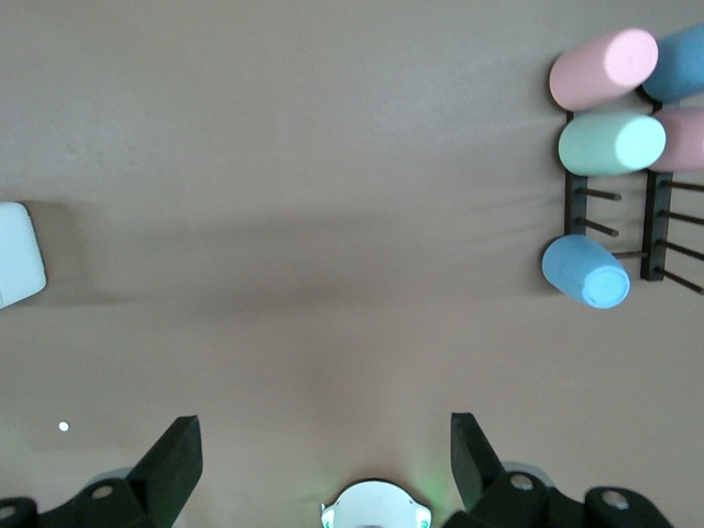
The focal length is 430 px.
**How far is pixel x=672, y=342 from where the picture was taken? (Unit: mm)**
Roughly 636 millimetres

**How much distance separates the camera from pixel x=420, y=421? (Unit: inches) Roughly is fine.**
Roughly 28 inches

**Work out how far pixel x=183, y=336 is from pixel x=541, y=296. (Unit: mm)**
Roughly 556 millimetres

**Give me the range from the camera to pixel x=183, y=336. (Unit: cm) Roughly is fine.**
Roughly 68 centimetres

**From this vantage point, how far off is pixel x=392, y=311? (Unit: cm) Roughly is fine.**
Roughly 65 centimetres

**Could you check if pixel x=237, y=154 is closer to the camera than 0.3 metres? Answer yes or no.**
No

